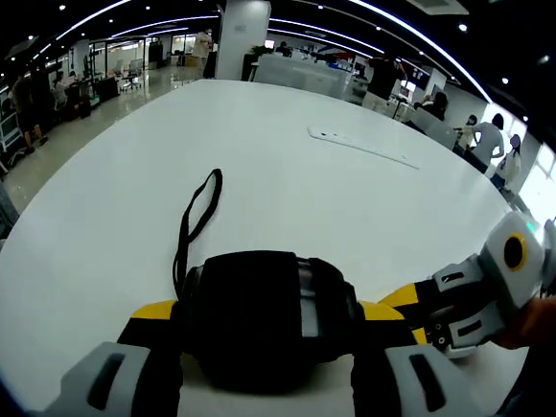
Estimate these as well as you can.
Point column 436, row 256 is at a depth of 20.3 cm.
The difference in camera distance, point column 294, row 71 minus point column 193, row 215, is 64.5 cm.
Comparing point column 352, row 57 and point column 372, row 296, the more distant object is point column 352, row 57.
The real-world distance between point column 415, row 138 and point column 294, row 71 is approximately 64.9 cm.
With point column 415, row 138 set to zero depth, point column 355, row 71 sits at 417.4 cm.
The real-world distance between point column 372, row 296 and point column 193, row 215 is approximately 18.4 cm.
